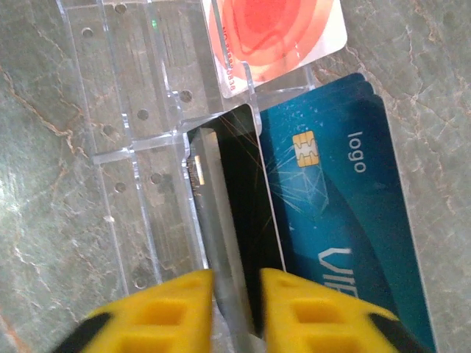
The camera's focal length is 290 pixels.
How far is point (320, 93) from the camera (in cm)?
8.7
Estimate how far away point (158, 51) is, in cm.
18.6
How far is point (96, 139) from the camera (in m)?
0.179
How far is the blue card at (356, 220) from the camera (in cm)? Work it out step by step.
Real size ≈ 4.0 cm
Endpoints: (280, 237), (406, 210)
Apparent size = √((406 − 280)² + (237 − 210)²) = 129 px
Distance = focal length × real size ÷ apparent size = 290 × 4.0 ÷ 129 = 9.0 cm
